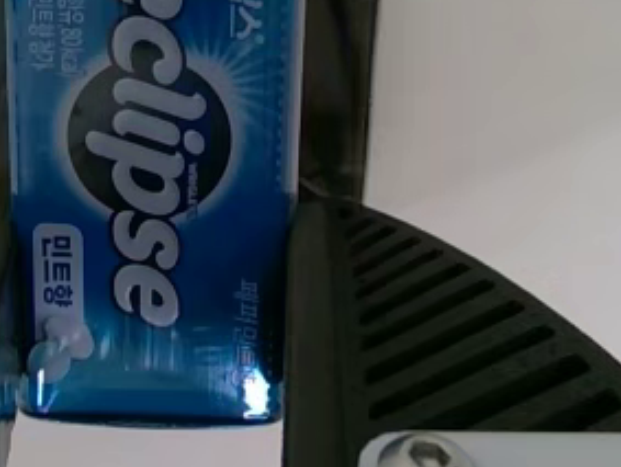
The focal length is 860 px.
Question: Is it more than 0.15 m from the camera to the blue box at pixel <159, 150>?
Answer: No.

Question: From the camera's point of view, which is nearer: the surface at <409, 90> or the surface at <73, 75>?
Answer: The surface at <73, 75>.

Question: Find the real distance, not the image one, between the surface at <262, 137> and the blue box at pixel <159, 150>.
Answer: ~0.014 m.

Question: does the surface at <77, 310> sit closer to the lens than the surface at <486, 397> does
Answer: No.

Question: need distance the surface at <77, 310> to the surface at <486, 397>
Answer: ~0.056 m.

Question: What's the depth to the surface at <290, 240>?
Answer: ~0.115 m.

